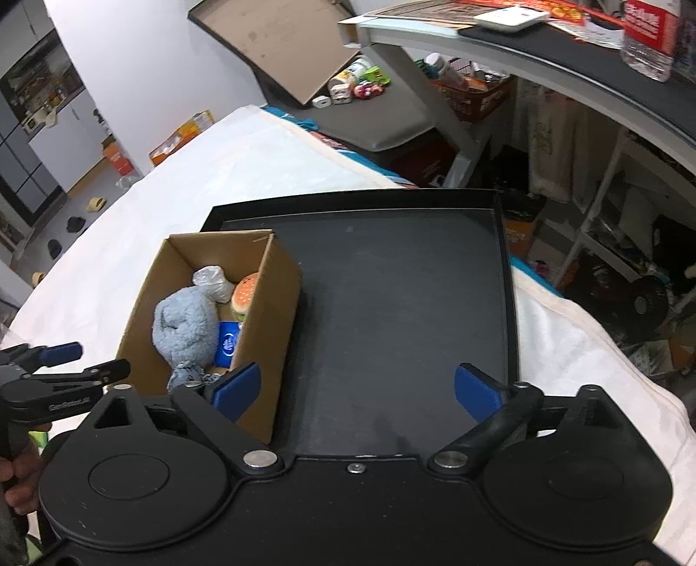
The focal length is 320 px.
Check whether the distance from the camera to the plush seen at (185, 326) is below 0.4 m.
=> yes
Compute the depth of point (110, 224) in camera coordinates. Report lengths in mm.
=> That's 603 mm.
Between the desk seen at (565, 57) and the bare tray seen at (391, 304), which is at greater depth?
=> The bare tray lies farther out.
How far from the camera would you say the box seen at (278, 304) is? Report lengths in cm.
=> The box seen at (278, 304) sits about 31.0 cm away.
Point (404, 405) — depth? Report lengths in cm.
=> Around 29.4 cm.
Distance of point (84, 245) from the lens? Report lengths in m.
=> Roughly 0.591 m from the viewpoint.
